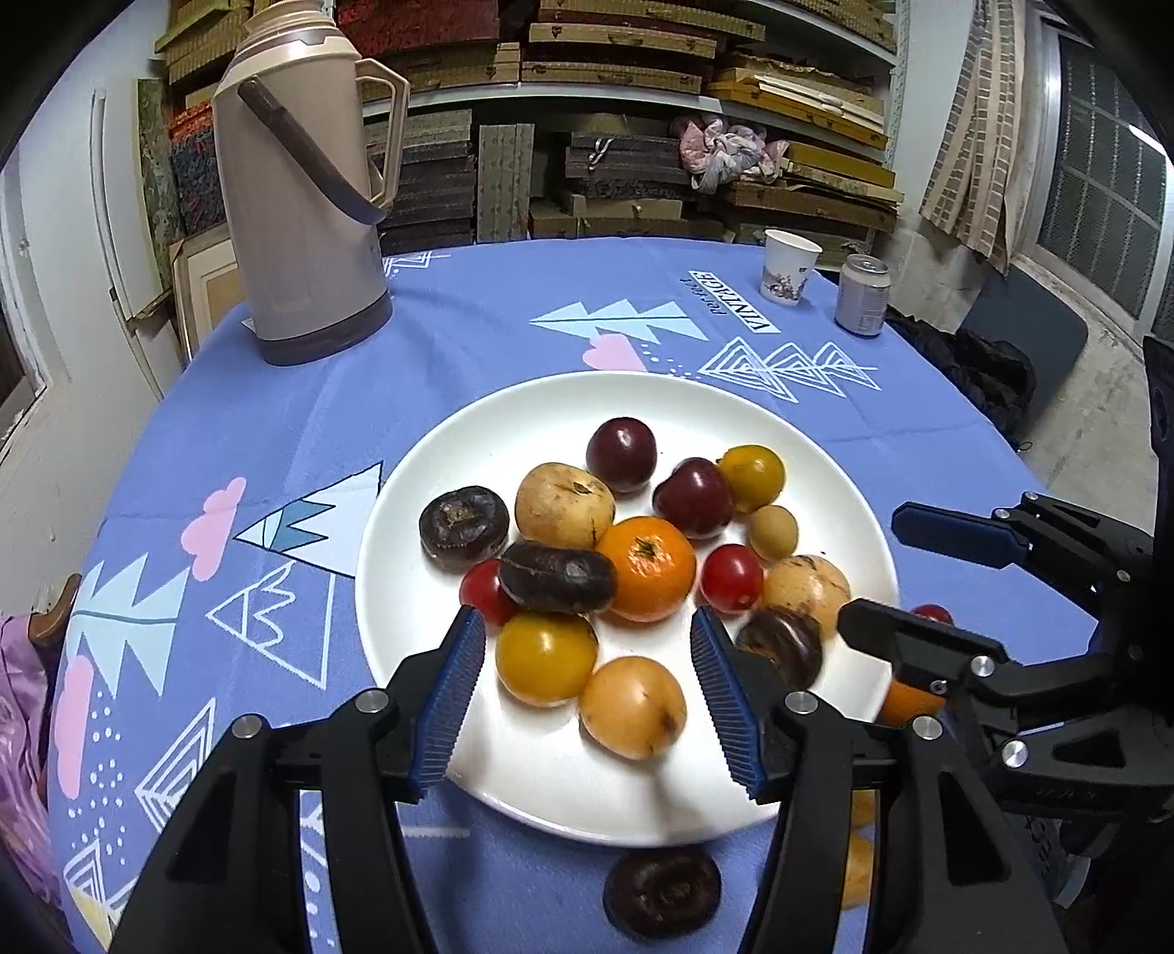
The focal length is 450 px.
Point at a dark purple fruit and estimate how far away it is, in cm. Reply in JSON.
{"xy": [695, 498], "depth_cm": 20.7}
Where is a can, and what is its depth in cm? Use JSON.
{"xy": [862, 299], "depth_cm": 41.4}
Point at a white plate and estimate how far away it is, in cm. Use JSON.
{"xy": [523, 759], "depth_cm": 15.0}
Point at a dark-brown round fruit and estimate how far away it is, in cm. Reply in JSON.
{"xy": [650, 879], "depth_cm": 11.4}
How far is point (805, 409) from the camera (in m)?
0.33
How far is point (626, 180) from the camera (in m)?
1.11
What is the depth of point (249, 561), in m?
0.21
